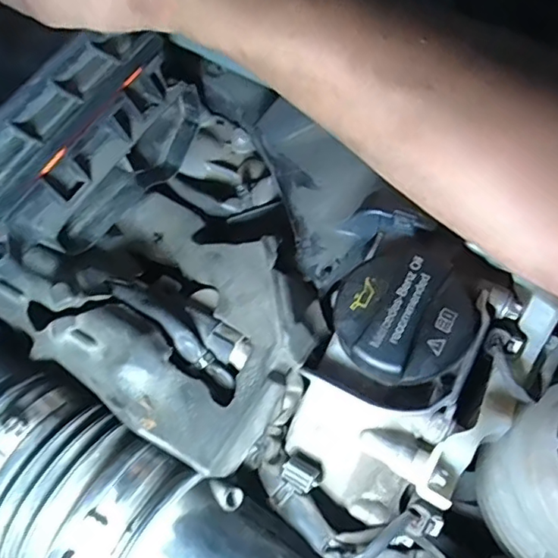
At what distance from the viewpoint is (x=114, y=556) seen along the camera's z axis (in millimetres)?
202

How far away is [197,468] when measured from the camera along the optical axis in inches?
9.09

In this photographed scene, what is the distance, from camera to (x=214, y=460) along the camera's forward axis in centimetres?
23.2

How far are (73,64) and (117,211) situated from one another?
0.081m

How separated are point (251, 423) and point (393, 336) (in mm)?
77

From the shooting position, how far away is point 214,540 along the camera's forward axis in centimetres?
21.5

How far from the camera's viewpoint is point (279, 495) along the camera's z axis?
254mm

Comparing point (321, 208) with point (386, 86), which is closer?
point (386, 86)

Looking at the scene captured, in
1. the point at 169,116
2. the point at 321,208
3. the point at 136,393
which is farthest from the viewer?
the point at 169,116

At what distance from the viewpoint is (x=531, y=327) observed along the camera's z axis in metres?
0.249

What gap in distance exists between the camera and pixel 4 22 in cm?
27.1

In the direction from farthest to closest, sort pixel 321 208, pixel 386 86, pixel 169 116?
1. pixel 169 116
2. pixel 321 208
3. pixel 386 86

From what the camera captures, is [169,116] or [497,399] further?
[169,116]

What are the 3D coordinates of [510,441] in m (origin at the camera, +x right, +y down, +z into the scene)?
(0.118, 0.083, 0.271)

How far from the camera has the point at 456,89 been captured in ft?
0.666

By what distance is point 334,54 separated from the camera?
218 mm

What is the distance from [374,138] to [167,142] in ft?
0.526

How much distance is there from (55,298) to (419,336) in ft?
0.570

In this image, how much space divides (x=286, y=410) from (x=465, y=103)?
0.553 feet

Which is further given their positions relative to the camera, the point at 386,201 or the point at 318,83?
the point at 386,201

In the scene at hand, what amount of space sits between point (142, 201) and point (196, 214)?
0.034 metres

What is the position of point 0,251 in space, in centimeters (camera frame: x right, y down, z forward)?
(-13.0, -1.3, 24.8)

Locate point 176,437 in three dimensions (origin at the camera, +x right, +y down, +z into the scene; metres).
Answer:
(-0.046, 0.070, 0.235)
